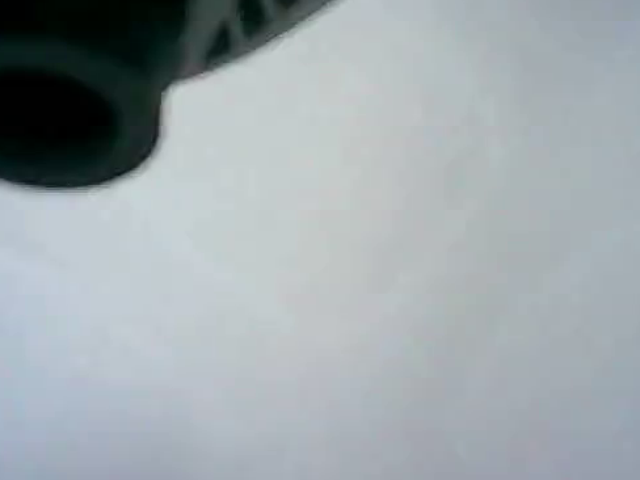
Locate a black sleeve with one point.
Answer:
(30, 121)

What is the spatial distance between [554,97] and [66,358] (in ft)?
0.649

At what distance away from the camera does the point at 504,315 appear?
0.214 meters

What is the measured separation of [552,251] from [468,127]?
54 millimetres

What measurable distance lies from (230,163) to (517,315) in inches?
4.60

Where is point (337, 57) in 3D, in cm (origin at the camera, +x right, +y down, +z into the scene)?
(0.6, -6.1, 19.9)

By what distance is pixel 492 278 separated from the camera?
212 millimetres

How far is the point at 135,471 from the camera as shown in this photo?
232 millimetres

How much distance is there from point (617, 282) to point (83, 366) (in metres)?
0.198

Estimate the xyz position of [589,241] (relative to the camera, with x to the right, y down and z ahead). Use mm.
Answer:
(95, 1, 208)

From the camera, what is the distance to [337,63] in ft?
0.653

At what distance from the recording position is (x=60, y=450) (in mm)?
231

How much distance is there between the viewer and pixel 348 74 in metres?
0.199

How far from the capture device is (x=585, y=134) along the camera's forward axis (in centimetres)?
20.1

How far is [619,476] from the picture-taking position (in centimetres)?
22.6
